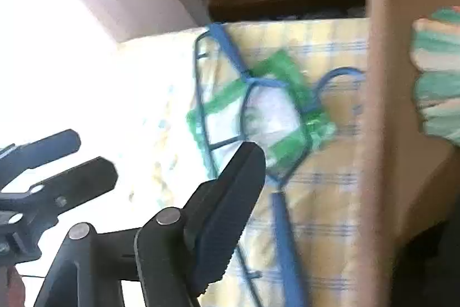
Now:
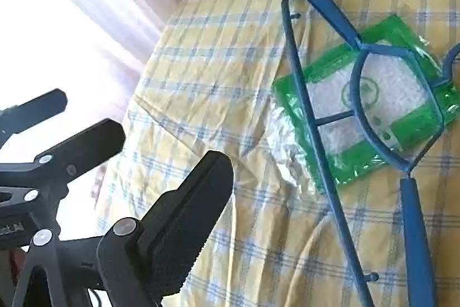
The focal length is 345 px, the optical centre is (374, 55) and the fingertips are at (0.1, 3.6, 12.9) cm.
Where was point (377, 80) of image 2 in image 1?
[261, 109]
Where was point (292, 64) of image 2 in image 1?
[197, 98]
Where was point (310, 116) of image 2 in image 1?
[207, 142]
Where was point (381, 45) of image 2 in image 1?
[266, 78]
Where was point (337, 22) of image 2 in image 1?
[233, 59]
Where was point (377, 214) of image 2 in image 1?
[262, 223]
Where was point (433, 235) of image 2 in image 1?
[306, 242]
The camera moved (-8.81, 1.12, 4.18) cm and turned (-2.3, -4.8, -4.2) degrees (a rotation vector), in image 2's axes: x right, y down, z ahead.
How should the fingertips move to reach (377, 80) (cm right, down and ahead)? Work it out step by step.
Same point in image 1: (261, 109)
Lens distortion: too large to triangulate
Estimated depth ≈ 28.5 cm
Right of the camera = (x − centre x) × depth / focal length = (377 − 374) × 28.5 / 345 = 0.2 cm
Down from the camera = (y − centre y) × depth / focal length = (80 − 55) × 28.5 / 345 = 2.1 cm
Offset = (right, down, depth) − fingertips = (0.2, 2.1, 28.5) − (0.1, 3.6, 12.9) = (0.1, -1.5, 15.6) cm
Between the fingers? no
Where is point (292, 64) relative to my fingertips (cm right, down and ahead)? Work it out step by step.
Same point in image 1: (197, 98)
Lens distortion: too large to triangulate
Estimated depth ≈ 29.6 cm
Right of the camera ≈ -7.2 cm
Down from the camera ≈ 0.8 cm
Offset = (right, down, depth) − fingertips = (-7.2, 0.8, 29.6) − (0.1, 3.6, 12.9) = (-7.3, -2.8, 16.7) cm
Between the fingers? no
